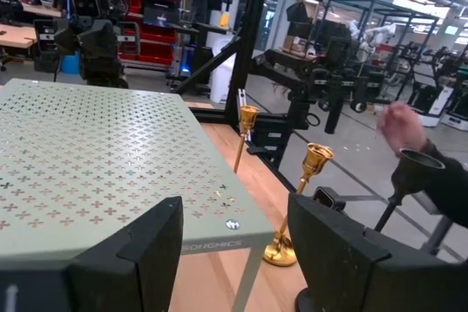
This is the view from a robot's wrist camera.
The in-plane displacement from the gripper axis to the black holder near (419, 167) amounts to 15.0 cm right and 2.5 cm down.
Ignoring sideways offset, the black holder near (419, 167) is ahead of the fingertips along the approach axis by 10.5 cm.
